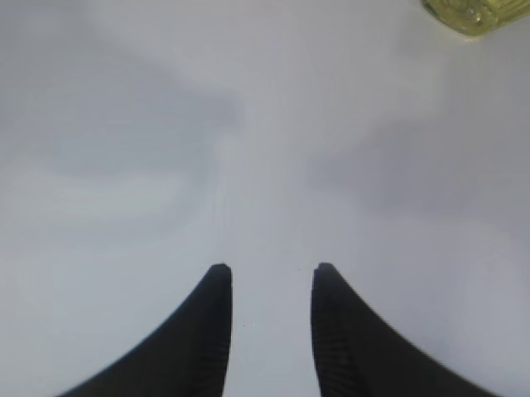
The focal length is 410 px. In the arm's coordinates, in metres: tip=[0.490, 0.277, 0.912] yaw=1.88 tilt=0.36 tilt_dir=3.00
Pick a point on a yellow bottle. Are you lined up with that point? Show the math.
Yellow bottle: at (472, 16)
Where the gripper would land: (233, 223)
Gap right in the image ≈ 0.157 m
Gap up in the image ≈ 0.137 m
Image right, in the arm's axes = (cos(yaw), sin(yaw)) = (cos(1.88), sin(1.88)) = (-0.304, 0.953)
Image up, in the arm's axes = (-sin(yaw), cos(yaw)) = (-0.953, -0.304)
Move = gap right * image right + gap up * image up = 0.157 * (-0.304, 0.953) + 0.137 * (-0.953, -0.304) = (-0.178, 0.108) m
New position = tip + move = (0.490, 0.277) + (-0.178, 0.108) = (0.312, 0.385) m
Length of the move = sqrt((-0.178)^2 + 0.108^2) = 0.208 m
Lined up (within 0.02 m)? 0.208 >= 0.02, so no
